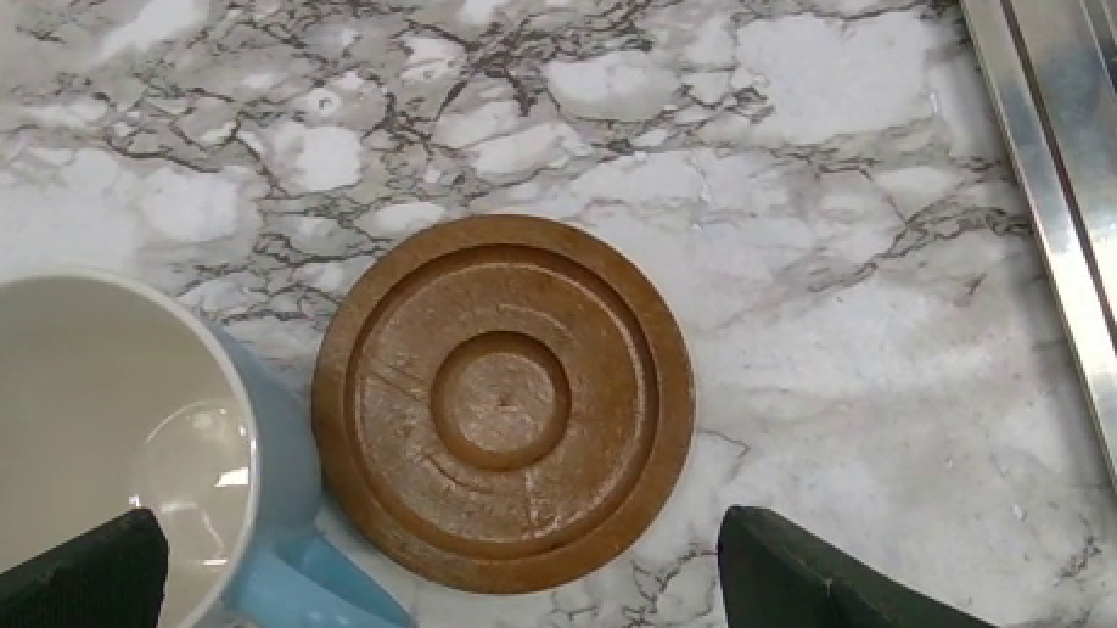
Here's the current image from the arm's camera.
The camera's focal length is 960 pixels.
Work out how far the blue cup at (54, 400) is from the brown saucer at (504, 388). Estimated: 12.0 cm.
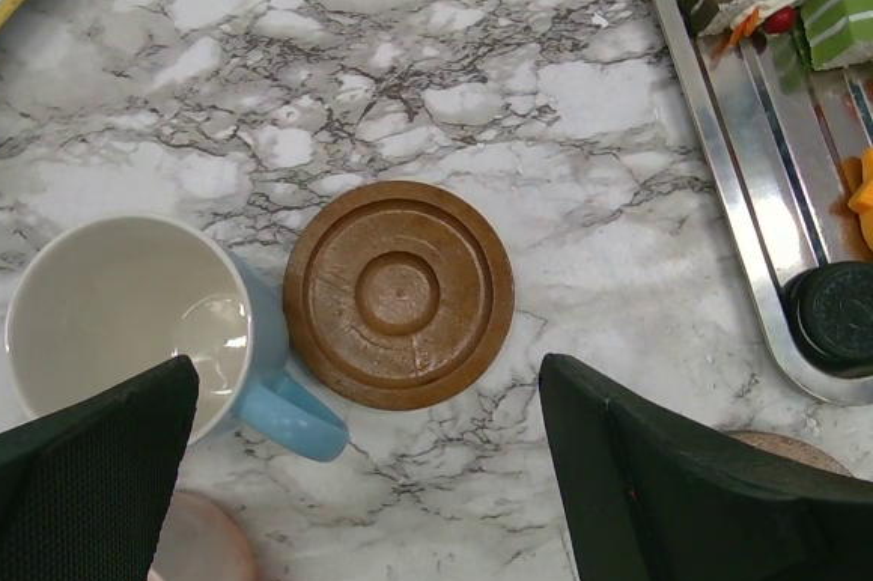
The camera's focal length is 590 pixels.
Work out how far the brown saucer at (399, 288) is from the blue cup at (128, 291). Estimated: 11.9 cm.
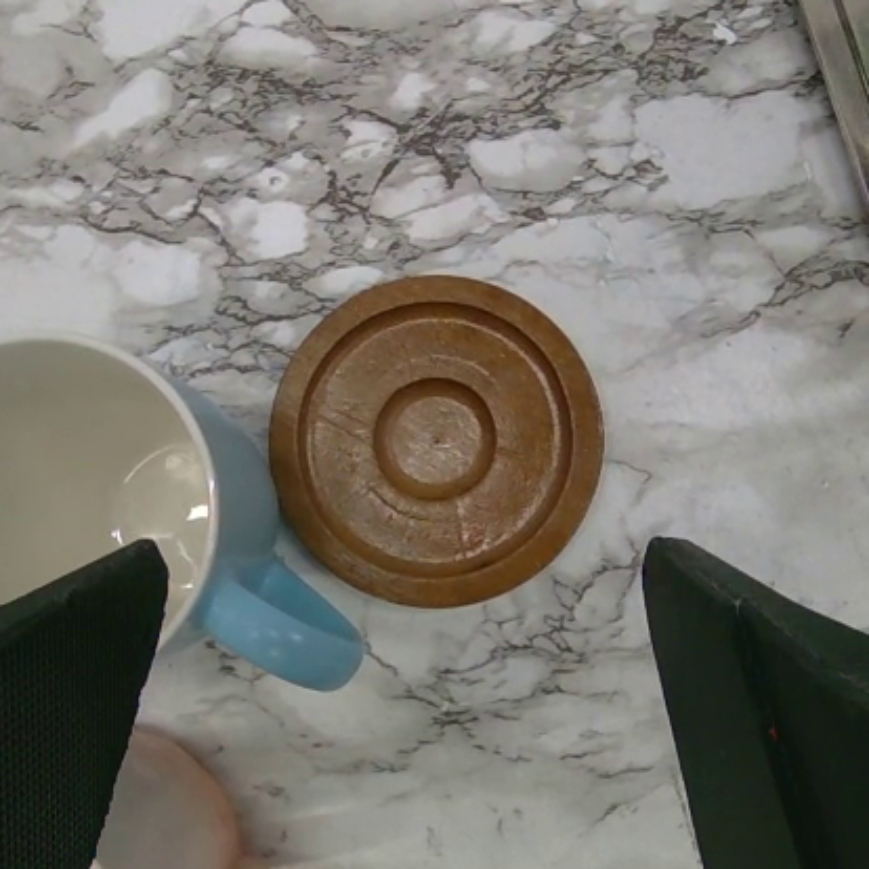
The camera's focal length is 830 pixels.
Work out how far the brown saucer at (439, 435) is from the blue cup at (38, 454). Estimated: 12.1 cm.
